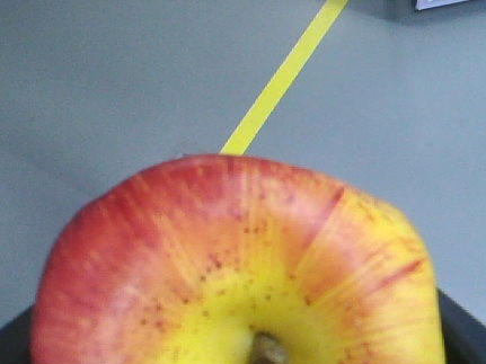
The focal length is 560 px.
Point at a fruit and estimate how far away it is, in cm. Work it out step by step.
Location: (236, 307)
Endpoints: (35, 307), (438, 307)
Size in pixels = 438 - 35 = 403 px
Physical size ≈ 6.7 cm
Depth = focal length · physical size / size in pixels = 560 · 6.7 / 403 = 9.3 cm
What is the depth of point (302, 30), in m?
1.486
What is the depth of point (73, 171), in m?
1.361
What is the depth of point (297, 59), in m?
1.437
